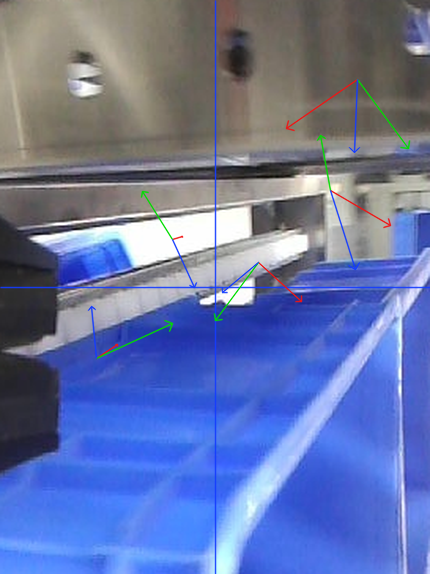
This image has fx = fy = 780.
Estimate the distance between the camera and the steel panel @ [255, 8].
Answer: 7.7 inches.
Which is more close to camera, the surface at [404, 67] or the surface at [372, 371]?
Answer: The surface at [404, 67].
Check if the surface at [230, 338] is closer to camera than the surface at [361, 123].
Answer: No.
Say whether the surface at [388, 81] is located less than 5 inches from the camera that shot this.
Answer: No.
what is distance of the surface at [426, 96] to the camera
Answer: 7.2 inches.
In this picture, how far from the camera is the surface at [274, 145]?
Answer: 7.9 inches.
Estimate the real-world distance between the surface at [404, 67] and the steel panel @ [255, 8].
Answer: 1.6 inches.
